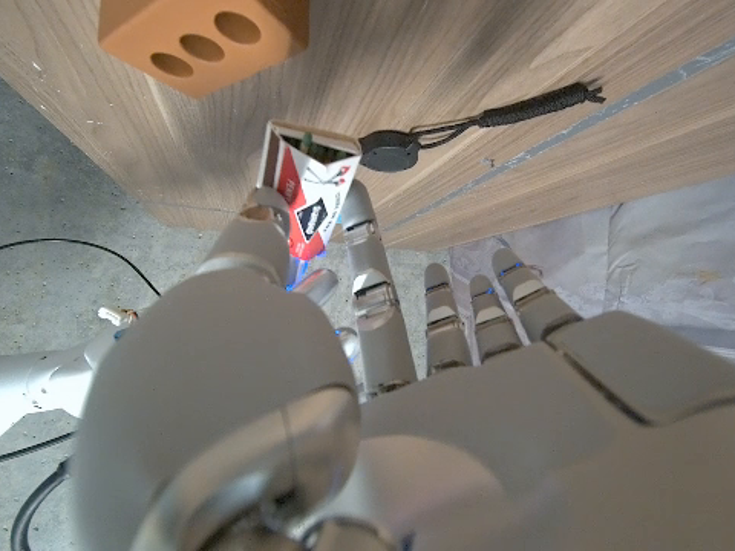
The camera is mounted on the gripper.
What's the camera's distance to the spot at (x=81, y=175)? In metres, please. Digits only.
0.824
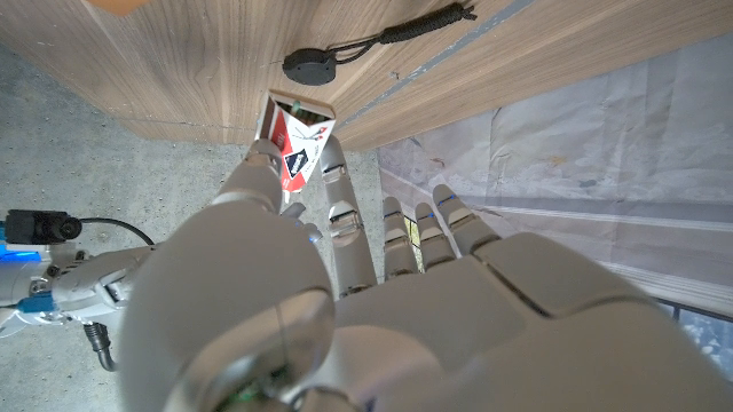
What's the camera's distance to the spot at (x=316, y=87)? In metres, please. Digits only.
0.412
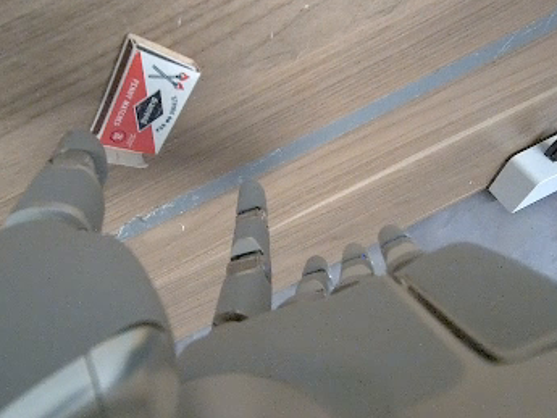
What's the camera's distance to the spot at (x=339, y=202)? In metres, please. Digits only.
0.384
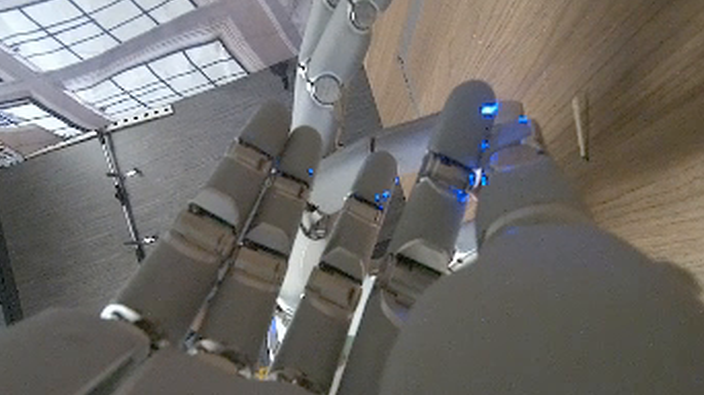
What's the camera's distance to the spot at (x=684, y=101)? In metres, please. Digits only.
0.257
